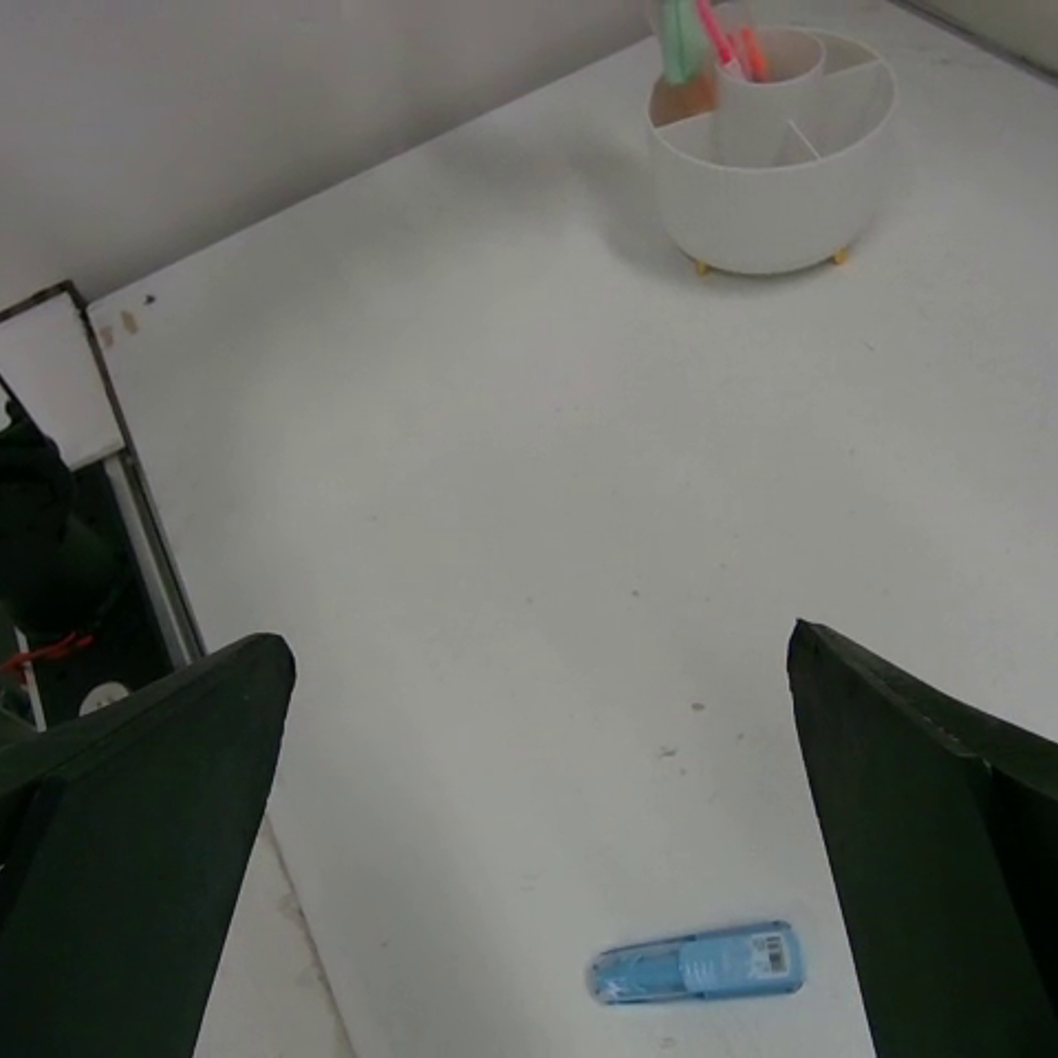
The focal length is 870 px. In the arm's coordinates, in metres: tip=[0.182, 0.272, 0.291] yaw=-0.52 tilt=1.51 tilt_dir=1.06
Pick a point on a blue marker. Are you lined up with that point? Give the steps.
Blue marker: at (697, 966)
Going straight down, the gripper lands at: (650, 951)
Offset right in the picture ≈ 0.019 m
Offset up in the picture ≈ -0.007 m
Picture right, in the arm's axes = (cos(yaw), sin(yaw)) = (cos(-0.52), sin(-0.52)) = (0.868, -0.497)
Picture up, in the arm's axes = (-sin(yaw), cos(yaw)) = (0.497, 0.868)
Move = offset right × picture right + offset up × picture up = 0.019 × (0.868, -0.497) + (-0.007) × (0.497, 0.868) = (0.013, -0.016) m
Target = tip + move = (0.182, 0.272) + (0.013, -0.016) = (0.195, 0.256) m
Length of the move = √(0.013² + (-0.016)²) = 0.021 m
Lined up (within 0.02 m)? 0.021 ≥ 0.02, so no
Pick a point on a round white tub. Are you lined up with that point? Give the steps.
Round white tub: at (768, 199)
Going straight down, the gripper lands at: (650, 951)
Offset right in the picture ≈ 0.097 m
Offset up in the picture ≈ 0.377 m
Picture right, in the arm's axes = (cos(yaw), sin(yaw)) = (cos(-0.52), sin(-0.52)) = (0.868, -0.497)
Picture up, in the arm's axes = (-sin(yaw), cos(yaw)) = (0.497, 0.868)
Move = offset right × picture right + offset up × picture up = 0.097 × (0.868, -0.497) + 0.377 × (0.497, 0.868) = (0.272, 0.279) m
Target = tip + move = (0.182, 0.272) + (0.272, 0.279) = (0.454, 0.551) m
Length of the move = √(0.272² + 0.279²) = 0.390 m
Lined up (within 0.02 m)? 0.390 ≥ 0.02, so no
